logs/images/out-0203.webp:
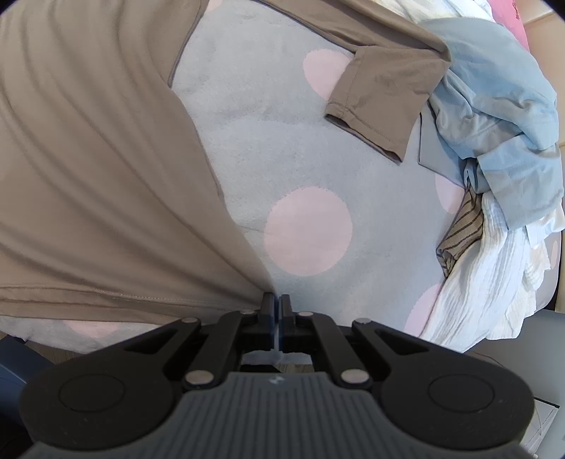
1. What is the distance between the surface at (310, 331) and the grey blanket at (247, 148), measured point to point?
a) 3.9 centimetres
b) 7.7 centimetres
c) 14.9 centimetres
c) 14.9 centimetres
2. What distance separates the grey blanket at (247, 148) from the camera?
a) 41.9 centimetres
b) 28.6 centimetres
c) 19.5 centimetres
c) 19.5 centimetres
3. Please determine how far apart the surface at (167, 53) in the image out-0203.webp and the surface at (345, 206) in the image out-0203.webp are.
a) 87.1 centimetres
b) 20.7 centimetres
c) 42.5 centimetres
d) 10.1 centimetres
b) 20.7 centimetres
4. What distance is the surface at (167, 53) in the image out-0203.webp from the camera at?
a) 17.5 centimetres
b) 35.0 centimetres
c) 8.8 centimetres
a) 17.5 centimetres
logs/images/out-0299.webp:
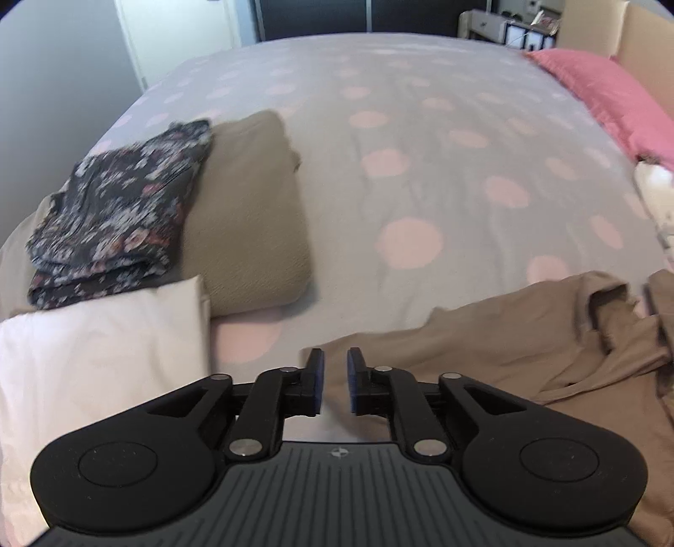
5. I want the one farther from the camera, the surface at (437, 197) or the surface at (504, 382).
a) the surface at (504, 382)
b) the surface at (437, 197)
b) the surface at (437, 197)
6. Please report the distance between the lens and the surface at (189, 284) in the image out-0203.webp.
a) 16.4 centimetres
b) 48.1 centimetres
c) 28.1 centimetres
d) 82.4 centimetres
a) 16.4 centimetres
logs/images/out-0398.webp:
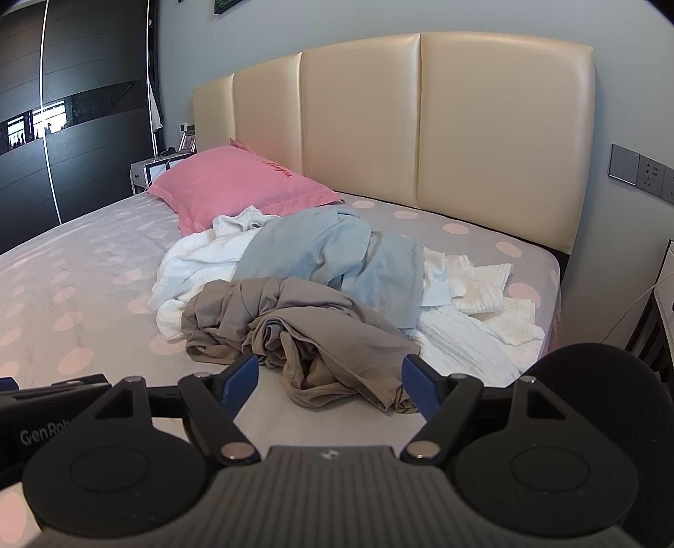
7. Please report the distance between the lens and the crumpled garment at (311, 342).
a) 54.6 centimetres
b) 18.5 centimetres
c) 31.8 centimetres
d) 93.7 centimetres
c) 31.8 centimetres
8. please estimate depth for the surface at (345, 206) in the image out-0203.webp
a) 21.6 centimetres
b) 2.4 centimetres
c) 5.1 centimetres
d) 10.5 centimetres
a) 21.6 centimetres
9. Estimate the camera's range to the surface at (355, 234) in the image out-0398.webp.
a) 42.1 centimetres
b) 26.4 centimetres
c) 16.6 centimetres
a) 42.1 centimetres
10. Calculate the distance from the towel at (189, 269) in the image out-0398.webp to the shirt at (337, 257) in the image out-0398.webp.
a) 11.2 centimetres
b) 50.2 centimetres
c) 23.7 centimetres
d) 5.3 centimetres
c) 23.7 centimetres
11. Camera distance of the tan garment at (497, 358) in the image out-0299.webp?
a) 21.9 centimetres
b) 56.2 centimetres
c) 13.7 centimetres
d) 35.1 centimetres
a) 21.9 centimetres
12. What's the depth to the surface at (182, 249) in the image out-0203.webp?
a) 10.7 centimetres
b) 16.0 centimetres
b) 16.0 centimetres
